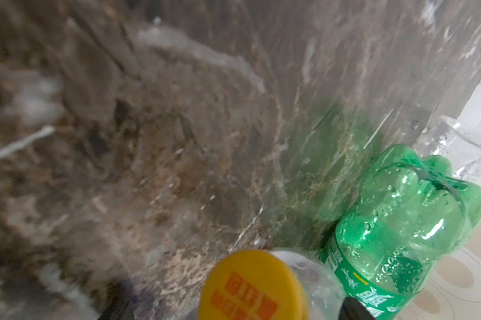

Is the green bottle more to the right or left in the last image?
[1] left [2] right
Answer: [2] right
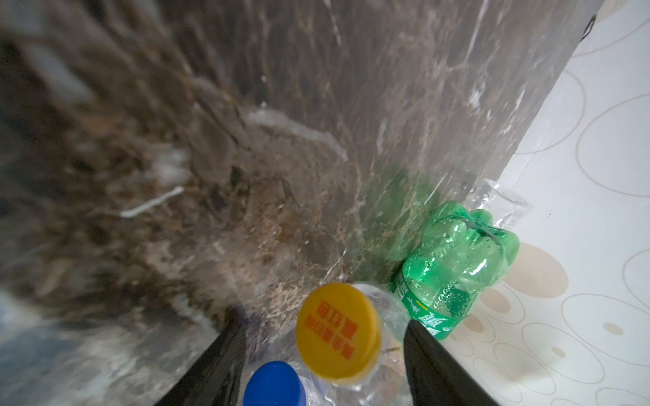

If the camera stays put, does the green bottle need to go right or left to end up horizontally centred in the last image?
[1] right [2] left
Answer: [2] left
